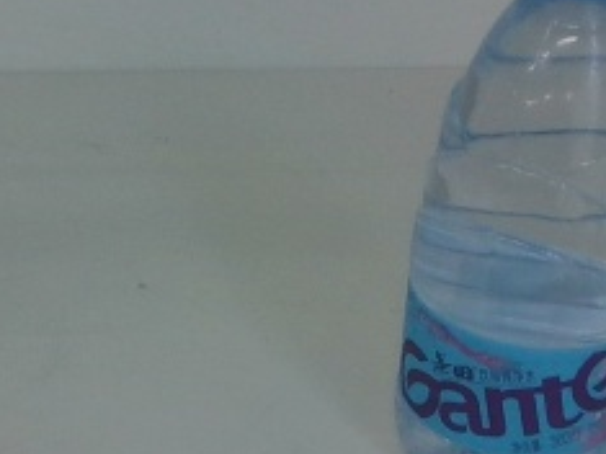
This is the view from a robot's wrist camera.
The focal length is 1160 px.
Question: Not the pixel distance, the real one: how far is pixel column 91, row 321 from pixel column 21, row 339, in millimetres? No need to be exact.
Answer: 27 mm

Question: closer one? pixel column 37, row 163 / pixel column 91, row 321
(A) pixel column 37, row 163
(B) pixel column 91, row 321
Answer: B

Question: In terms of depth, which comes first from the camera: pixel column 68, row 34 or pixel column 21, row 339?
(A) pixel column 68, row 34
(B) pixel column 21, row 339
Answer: B

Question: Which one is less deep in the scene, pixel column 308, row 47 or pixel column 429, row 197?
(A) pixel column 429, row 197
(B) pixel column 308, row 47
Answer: A

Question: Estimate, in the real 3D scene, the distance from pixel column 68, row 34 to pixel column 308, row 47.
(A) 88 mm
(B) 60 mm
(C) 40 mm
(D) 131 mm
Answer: D

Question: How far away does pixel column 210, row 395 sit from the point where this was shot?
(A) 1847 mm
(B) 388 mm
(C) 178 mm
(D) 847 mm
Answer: B

